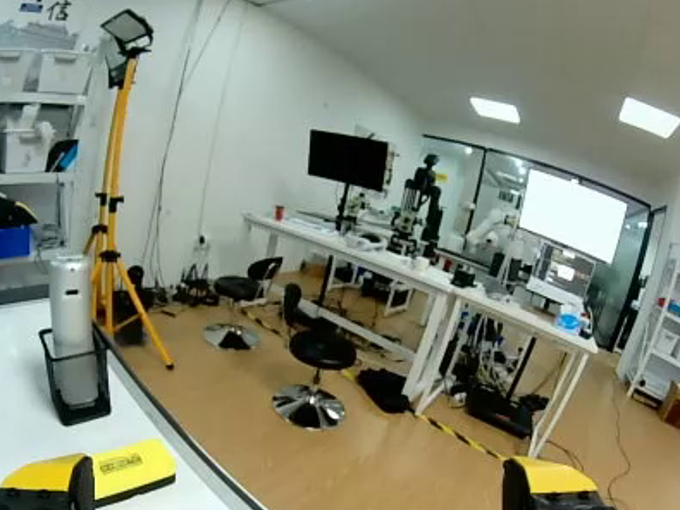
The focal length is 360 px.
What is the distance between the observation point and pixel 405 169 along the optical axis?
5.689 meters

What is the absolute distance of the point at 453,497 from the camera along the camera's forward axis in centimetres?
126.3

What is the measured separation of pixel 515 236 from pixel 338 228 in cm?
139.7

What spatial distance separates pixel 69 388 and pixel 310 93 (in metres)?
3.773

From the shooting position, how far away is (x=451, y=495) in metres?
1.273

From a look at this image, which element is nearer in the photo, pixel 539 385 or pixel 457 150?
pixel 539 385

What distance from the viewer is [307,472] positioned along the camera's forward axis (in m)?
1.264

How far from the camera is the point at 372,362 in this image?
2404mm

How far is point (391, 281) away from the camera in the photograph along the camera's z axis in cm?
362.0

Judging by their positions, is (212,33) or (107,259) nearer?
(107,259)

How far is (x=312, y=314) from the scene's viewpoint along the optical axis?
262.7 cm

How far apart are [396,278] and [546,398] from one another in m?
1.752

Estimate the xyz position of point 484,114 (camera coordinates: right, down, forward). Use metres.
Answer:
(2.011, -1.971, 4.484)

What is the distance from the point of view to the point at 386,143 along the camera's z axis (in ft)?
7.638

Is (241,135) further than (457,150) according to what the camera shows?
No

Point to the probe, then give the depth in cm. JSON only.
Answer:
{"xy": [71, 309], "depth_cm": 32.0}

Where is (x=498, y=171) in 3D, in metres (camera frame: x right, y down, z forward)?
(2.547, -1.392, 5.357)

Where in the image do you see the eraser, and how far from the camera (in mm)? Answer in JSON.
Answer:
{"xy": [129, 472], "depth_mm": 255}

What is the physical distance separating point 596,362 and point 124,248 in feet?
17.314
